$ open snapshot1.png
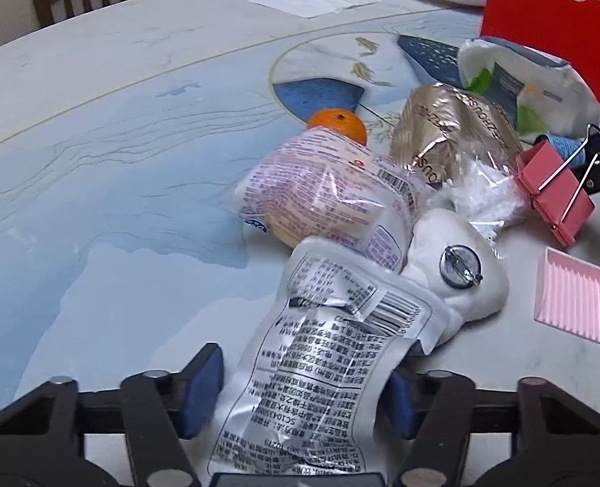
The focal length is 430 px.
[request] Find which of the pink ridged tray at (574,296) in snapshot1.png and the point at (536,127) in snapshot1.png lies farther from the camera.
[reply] The point at (536,127) in snapshot1.png.
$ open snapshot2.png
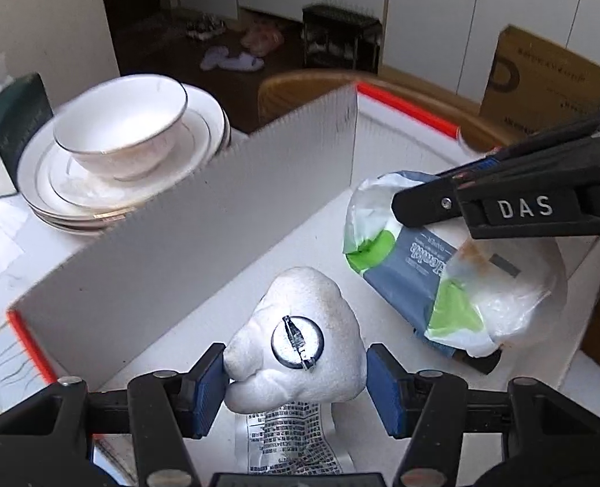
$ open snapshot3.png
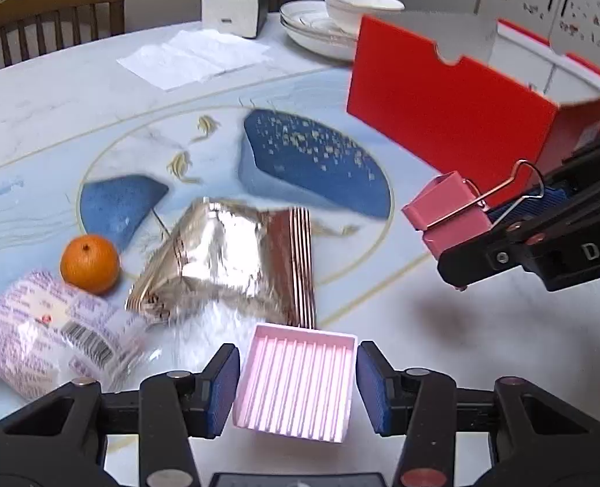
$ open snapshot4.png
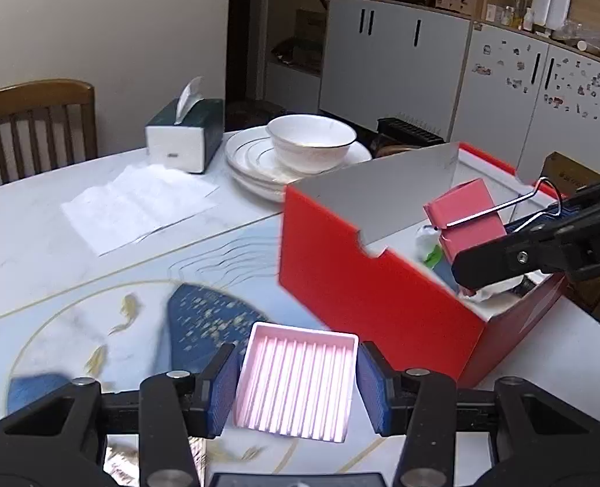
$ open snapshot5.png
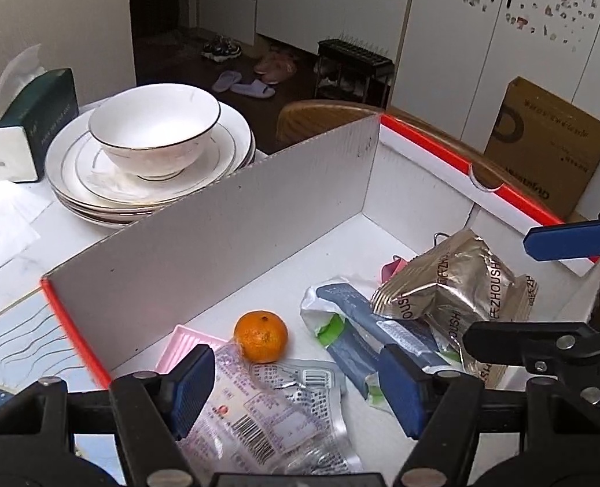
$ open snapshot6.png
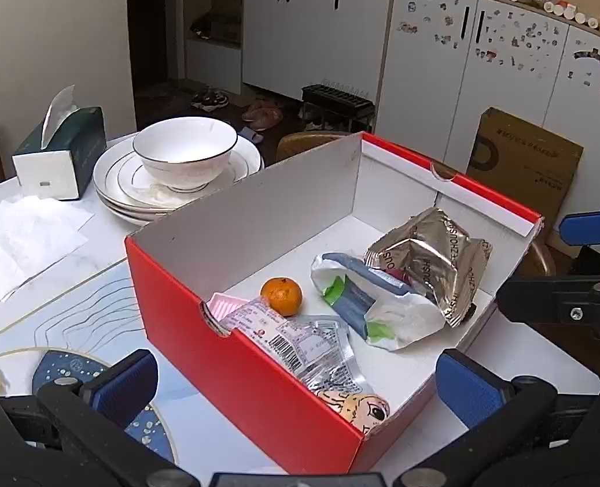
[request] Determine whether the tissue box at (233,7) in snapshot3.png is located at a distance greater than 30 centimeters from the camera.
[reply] Yep.
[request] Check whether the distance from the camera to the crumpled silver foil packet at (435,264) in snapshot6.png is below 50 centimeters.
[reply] Yep.
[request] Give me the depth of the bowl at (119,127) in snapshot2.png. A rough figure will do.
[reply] 36 centimeters.
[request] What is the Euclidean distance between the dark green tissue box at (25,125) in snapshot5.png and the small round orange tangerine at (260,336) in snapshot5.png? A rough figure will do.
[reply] 33 centimeters.
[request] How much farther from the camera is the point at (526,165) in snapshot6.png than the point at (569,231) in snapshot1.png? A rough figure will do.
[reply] 138 centimeters.
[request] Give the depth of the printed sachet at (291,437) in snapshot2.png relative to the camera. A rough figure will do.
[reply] 23 centimeters.
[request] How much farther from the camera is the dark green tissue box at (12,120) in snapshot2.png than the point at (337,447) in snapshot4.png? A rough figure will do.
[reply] 9 centimeters.
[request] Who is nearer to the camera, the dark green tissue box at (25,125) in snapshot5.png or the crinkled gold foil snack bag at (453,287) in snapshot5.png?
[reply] The crinkled gold foil snack bag.
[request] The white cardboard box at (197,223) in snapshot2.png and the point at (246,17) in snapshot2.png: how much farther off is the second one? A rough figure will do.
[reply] 215 centimeters.
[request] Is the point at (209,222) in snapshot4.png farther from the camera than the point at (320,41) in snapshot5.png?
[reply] Nope.
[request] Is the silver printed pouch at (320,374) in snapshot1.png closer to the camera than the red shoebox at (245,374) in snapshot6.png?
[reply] Yep.
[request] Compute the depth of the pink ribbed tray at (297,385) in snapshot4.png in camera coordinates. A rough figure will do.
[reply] 15 centimeters.
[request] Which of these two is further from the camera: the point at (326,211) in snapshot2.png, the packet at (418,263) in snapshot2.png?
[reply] The point at (326,211) in snapshot2.png.
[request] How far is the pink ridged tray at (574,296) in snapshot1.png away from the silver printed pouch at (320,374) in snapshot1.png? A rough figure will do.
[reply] 15 centimeters.
